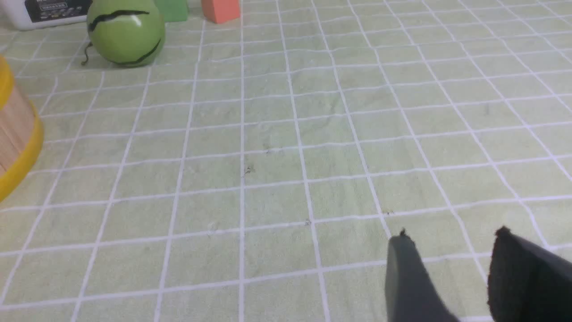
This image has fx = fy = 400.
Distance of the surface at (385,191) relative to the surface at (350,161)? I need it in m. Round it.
0.04
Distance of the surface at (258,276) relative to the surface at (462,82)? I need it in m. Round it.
0.28
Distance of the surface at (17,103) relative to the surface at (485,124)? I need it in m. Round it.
0.39
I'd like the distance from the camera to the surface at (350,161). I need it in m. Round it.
0.33
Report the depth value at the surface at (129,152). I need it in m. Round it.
0.35
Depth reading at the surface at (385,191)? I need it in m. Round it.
0.30
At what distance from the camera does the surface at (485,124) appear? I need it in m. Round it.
0.35
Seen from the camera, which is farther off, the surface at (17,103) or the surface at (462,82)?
surface at (462,82)
